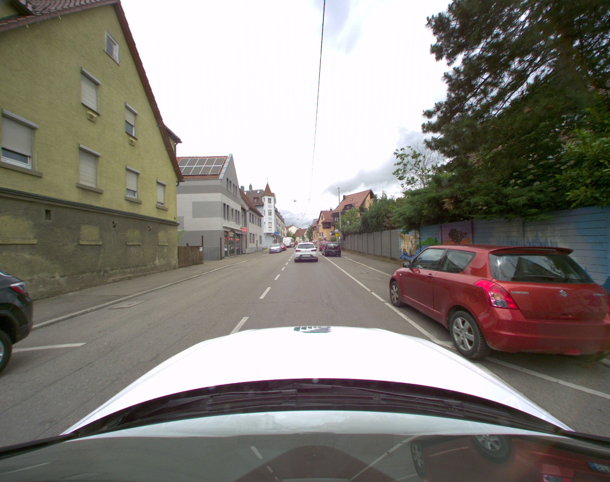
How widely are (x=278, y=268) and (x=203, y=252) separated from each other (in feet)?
27.5

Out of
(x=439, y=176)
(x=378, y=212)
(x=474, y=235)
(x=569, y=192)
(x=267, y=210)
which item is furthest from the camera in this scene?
(x=267, y=210)

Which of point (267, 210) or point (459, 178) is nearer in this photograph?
point (459, 178)

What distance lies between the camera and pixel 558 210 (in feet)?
17.7

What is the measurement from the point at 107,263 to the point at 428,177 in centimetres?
1312

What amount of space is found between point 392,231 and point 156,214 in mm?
14198

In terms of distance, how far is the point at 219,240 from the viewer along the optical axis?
901 inches

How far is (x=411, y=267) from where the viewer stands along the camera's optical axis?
484 centimetres

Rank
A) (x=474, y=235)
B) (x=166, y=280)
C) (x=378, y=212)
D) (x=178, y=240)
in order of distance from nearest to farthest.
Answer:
(x=474, y=235) → (x=166, y=280) → (x=178, y=240) → (x=378, y=212)

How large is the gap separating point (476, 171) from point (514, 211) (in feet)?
5.15

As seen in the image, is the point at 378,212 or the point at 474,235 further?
the point at 378,212

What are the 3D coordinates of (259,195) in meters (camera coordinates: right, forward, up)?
(-13.20, 60.17, 11.50)

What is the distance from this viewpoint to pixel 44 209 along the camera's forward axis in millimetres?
7123

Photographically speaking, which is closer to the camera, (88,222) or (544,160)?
(544,160)

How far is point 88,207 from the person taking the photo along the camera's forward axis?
8.61m

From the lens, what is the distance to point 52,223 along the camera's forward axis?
24.0 ft

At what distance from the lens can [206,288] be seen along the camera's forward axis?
815 cm

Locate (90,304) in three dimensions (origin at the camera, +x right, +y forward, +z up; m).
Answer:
(-6.20, 6.48, -1.83)

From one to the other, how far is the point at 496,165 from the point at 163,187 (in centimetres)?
1545

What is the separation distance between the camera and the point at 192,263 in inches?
652

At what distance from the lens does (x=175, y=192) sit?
1456 cm

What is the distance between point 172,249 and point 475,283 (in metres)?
15.4

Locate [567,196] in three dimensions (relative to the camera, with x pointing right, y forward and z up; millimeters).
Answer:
(4736, 4194, 776)
